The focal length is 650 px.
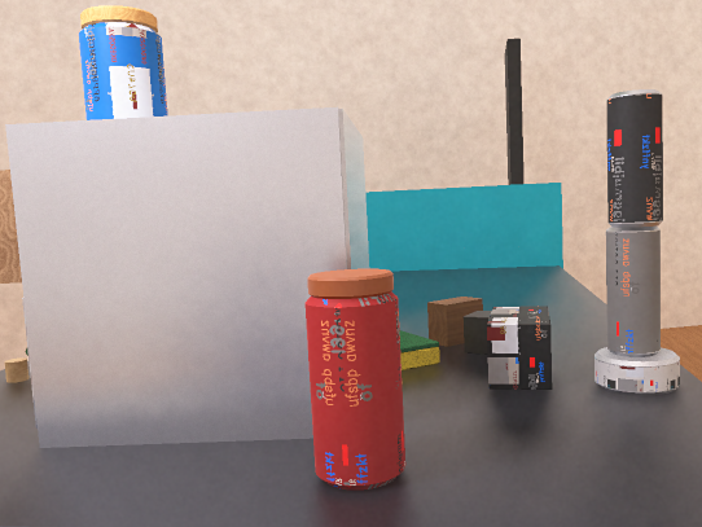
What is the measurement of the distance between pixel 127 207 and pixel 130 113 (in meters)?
0.11

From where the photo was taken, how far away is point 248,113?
558 millimetres

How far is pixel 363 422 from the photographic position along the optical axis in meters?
0.46

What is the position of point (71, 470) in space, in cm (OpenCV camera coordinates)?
(-22.6, 16.9, 54.2)

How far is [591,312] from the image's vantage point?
111.1cm

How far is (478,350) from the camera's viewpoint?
0.86 metres

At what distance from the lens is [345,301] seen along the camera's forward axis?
452 millimetres

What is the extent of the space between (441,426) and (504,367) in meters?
0.14

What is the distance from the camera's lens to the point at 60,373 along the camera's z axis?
594 millimetres

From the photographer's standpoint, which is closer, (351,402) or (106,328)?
(351,402)

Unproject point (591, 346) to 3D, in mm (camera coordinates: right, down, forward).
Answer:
(326, 112, 861)

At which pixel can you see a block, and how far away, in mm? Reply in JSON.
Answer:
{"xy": [450, 319], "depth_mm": 912}

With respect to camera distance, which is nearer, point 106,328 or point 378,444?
point 378,444

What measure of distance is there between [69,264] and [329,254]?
0.748 feet

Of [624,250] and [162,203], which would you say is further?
[624,250]

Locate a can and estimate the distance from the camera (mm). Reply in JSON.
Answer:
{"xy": [635, 158], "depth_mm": 625}

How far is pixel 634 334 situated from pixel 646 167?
0.17 meters

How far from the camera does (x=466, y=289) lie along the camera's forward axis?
150.2 cm

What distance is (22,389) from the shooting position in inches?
32.35

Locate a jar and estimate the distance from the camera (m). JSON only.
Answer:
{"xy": [355, 377], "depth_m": 0.452}
